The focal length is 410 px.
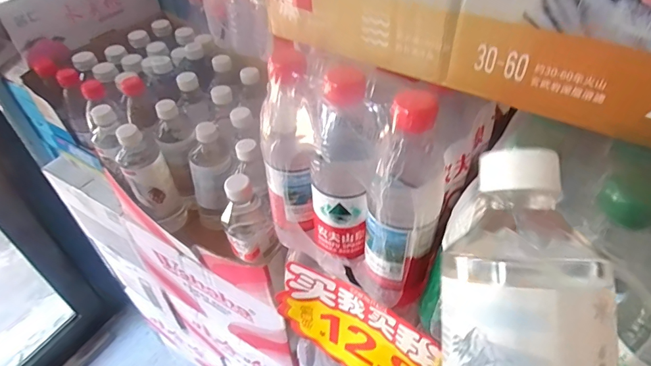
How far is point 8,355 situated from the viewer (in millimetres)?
1422

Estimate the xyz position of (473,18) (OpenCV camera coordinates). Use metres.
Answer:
(0.094, -0.104, 0.261)

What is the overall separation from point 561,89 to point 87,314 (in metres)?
1.60

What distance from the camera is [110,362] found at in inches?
54.80

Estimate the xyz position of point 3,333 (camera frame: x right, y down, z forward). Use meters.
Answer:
(-1.162, 0.543, 1.483)

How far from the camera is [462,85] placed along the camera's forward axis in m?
0.29

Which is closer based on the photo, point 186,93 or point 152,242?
point 186,93

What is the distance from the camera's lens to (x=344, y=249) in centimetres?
40.5

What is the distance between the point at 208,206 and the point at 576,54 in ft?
1.88

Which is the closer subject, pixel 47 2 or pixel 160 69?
pixel 160 69

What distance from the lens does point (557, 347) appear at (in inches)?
5.31

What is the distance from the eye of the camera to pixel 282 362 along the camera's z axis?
76.2 centimetres

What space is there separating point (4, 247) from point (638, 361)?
2.07 metres

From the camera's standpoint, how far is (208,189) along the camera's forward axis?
2.151ft

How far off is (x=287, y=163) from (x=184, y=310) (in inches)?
26.08

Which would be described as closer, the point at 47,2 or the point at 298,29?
the point at 298,29

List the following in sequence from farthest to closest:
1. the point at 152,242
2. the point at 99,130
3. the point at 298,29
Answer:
the point at 152,242
the point at 99,130
the point at 298,29

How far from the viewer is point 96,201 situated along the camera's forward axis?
0.78 m

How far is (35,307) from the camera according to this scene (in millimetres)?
1559

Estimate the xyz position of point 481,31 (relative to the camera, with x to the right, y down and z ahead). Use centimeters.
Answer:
(10.0, -9.7, 26.3)

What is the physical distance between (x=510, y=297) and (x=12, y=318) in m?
1.92

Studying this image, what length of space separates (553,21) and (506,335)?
0.19 metres

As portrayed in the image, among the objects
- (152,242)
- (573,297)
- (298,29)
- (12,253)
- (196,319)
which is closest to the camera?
(573,297)
